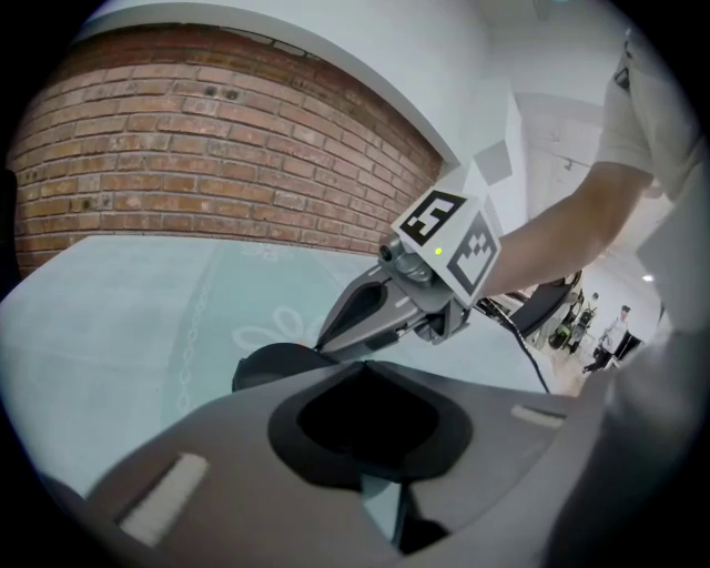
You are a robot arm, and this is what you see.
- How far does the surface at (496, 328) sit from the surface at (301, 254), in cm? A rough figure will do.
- approximately 63 centimetres
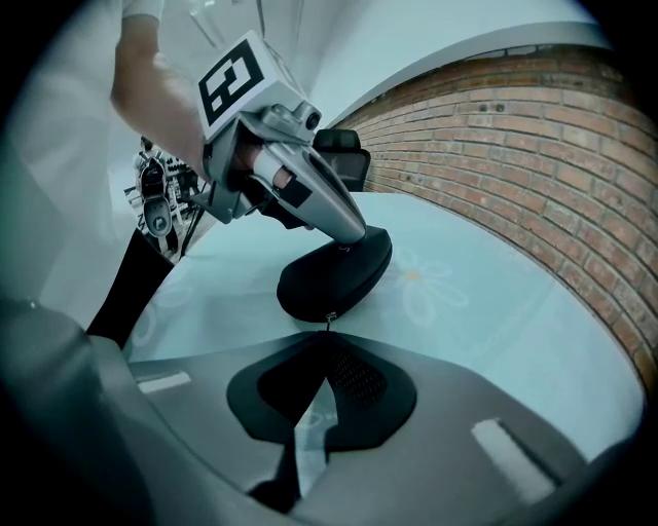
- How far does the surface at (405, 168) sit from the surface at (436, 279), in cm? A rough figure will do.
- approximately 86 centimetres
